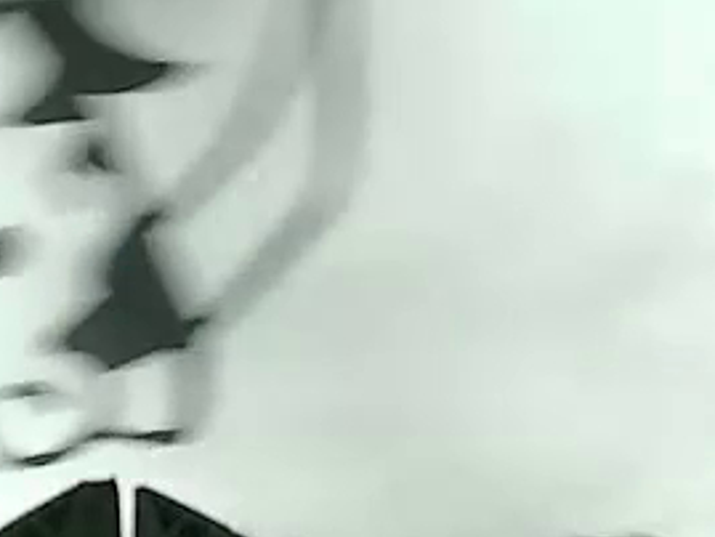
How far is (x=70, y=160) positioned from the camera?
0.224m

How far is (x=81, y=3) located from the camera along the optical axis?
0.221 metres

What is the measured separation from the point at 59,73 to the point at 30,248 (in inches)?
1.33

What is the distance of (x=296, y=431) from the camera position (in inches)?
9.19

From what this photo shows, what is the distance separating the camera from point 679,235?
9.17 inches

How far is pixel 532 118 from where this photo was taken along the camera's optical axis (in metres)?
0.229

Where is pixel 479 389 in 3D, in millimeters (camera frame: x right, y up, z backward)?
(23, -23, -234)

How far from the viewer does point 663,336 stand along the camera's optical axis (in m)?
0.235

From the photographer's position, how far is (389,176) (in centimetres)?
22.8

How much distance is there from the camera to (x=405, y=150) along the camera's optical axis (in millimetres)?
228

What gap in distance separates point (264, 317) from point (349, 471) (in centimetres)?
3.5

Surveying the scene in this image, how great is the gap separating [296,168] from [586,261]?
57 millimetres

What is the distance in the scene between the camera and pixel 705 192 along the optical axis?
0.762ft

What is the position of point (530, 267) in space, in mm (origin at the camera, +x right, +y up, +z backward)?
(32, 0, -232)

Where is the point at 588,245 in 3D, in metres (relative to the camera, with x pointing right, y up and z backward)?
(0.042, 0.004, -0.232)

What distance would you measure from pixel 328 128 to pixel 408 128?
0.048 ft

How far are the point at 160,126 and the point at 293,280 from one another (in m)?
0.039

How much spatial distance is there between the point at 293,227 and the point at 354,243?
0.039ft
